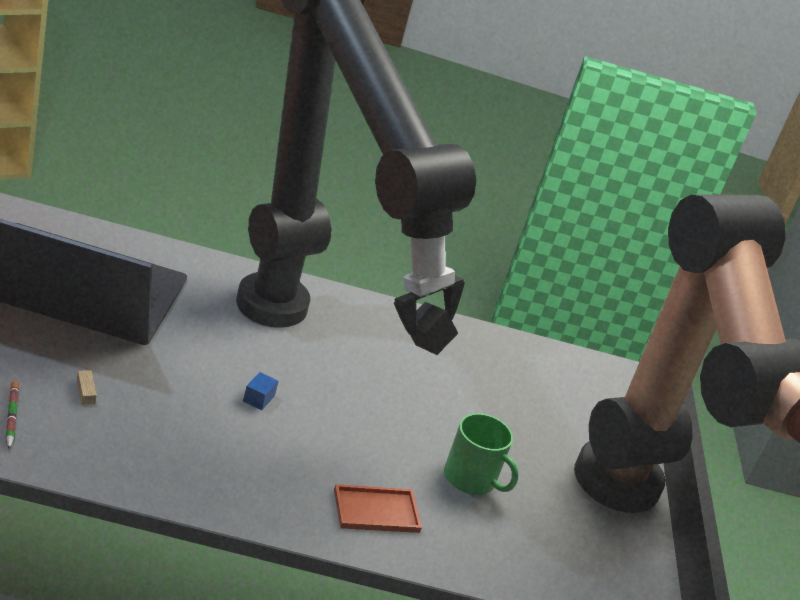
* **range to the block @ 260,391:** 1.85 m.
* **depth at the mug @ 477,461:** 1.79 m.
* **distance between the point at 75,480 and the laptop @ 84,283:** 0.32 m.
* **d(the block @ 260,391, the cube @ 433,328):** 0.30 m.
